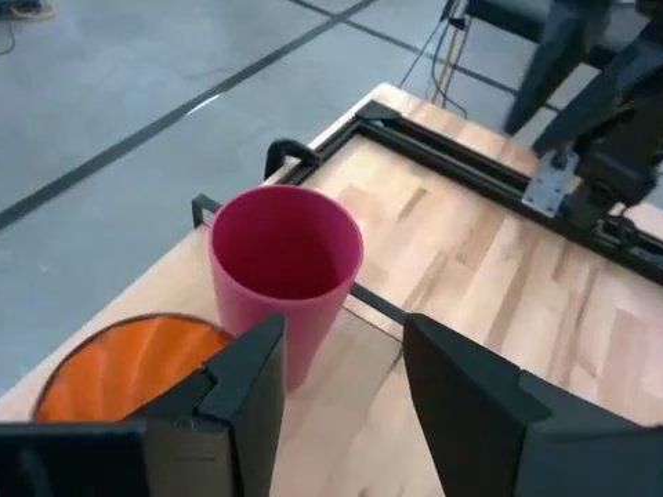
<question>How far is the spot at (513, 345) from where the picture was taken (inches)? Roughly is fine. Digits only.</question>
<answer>21</answer>
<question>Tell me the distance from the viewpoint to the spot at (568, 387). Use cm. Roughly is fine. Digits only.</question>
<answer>52</answer>
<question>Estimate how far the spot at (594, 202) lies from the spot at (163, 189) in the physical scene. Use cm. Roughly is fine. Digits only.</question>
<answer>155</answer>
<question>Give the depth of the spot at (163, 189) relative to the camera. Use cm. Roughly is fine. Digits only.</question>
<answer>177</answer>
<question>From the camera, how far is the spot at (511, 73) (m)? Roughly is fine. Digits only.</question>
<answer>2.98</answer>
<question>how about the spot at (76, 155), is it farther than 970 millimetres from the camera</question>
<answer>yep</answer>
